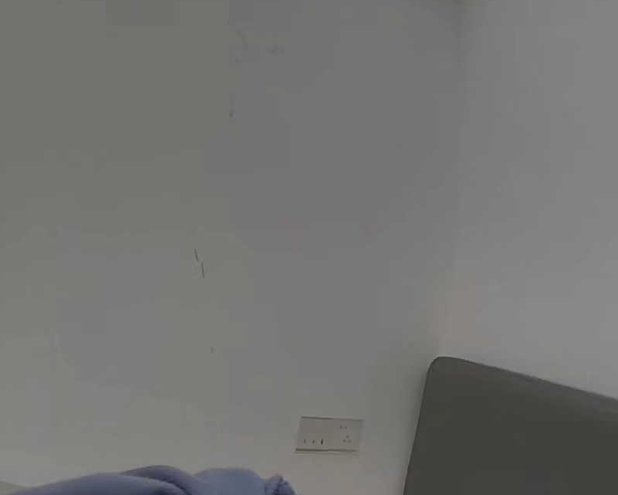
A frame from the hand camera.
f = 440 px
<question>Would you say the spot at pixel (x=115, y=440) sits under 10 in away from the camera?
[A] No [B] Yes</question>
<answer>A</answer>
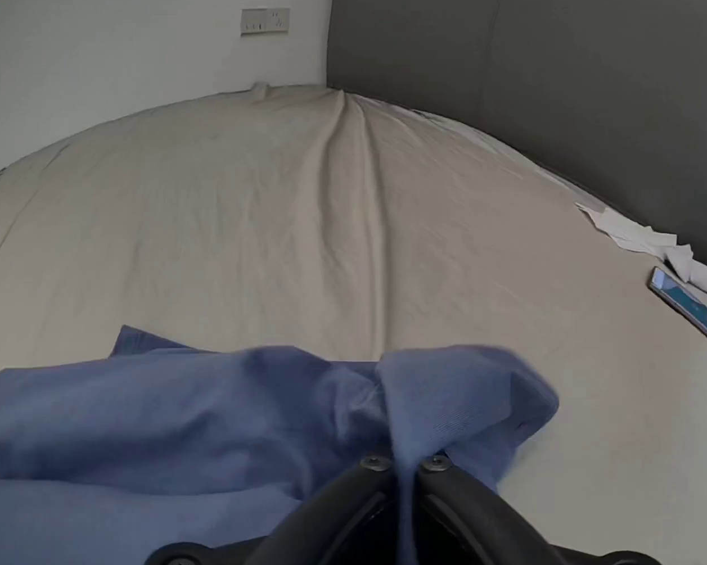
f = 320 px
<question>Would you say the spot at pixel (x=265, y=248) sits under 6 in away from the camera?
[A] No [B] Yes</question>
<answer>A</answer>
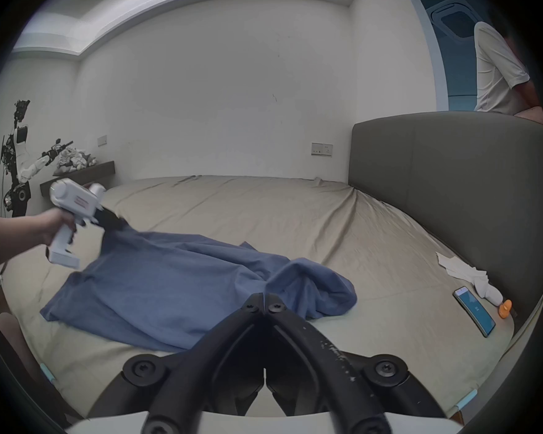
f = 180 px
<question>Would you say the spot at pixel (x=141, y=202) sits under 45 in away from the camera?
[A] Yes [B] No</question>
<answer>A</answer>
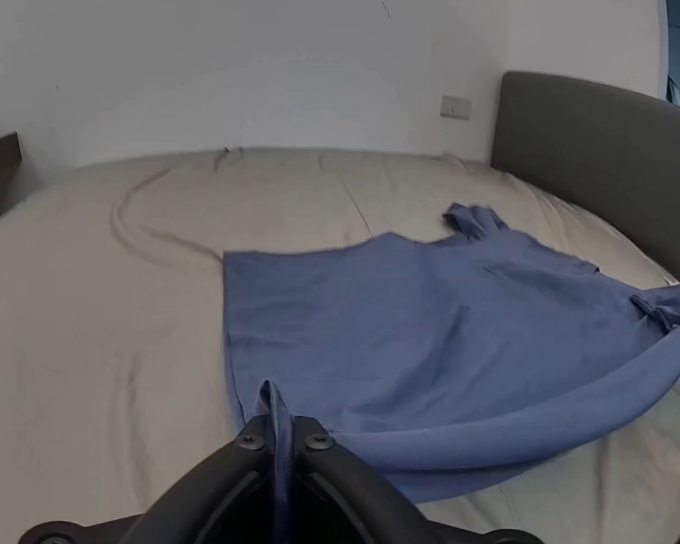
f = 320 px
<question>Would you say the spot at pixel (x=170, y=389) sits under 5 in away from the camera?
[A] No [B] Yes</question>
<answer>A</answer>
